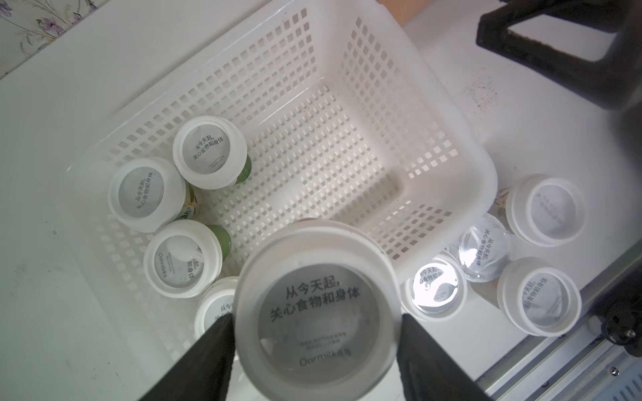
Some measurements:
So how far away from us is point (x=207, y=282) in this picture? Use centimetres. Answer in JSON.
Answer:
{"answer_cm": 21.8}
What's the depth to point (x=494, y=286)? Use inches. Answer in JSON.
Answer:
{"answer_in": 9.8}
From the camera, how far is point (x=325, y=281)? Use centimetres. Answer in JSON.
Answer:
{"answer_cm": 8.4}
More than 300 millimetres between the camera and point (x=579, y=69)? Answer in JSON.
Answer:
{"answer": false}
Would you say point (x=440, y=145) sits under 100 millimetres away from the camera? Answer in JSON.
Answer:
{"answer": false}
